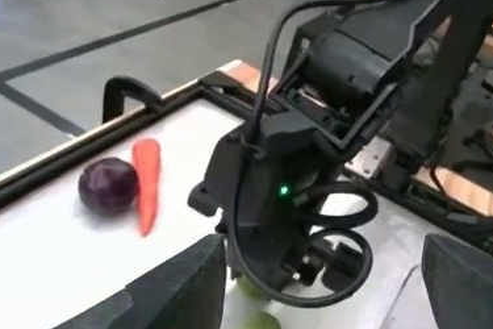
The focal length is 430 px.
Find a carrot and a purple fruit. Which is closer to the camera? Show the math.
Carrot: pixel (145, 149), depth ≈ 56.5 cm
Purple fruit: pixel (107, 186), depth ≈ 47.9 cm
Comparison: 47.9 < 56.5
Closer: purple fruit
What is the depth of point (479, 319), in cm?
8.0
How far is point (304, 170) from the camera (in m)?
0.299
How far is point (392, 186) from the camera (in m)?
0.693
